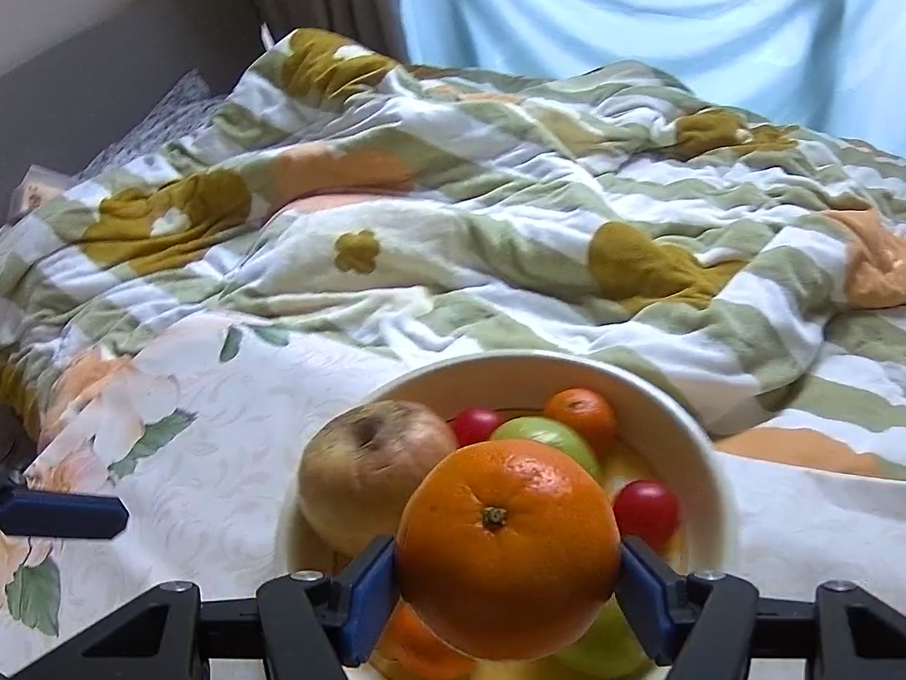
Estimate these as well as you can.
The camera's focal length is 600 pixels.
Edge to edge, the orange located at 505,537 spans 1.9 in.
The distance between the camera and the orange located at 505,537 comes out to 4.6 in.
